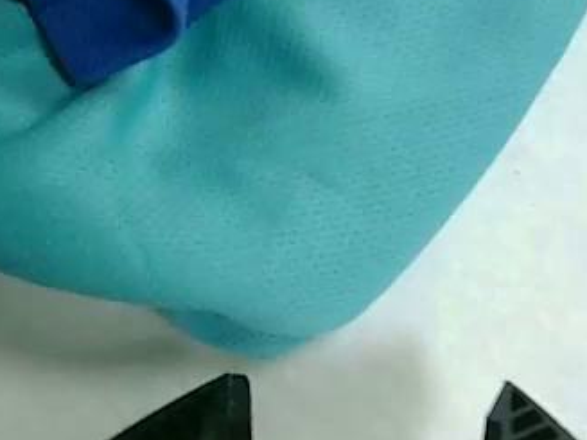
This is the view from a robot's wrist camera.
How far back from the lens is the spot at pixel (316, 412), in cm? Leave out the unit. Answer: 13.3
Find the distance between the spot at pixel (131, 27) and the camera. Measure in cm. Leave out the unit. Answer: 11.9
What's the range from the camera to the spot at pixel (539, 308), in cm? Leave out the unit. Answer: 13.9
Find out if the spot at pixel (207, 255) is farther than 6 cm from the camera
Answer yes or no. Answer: Yes.
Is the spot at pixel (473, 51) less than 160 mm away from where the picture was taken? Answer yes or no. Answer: Yes.
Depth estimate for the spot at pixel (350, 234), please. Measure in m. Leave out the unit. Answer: 0.123
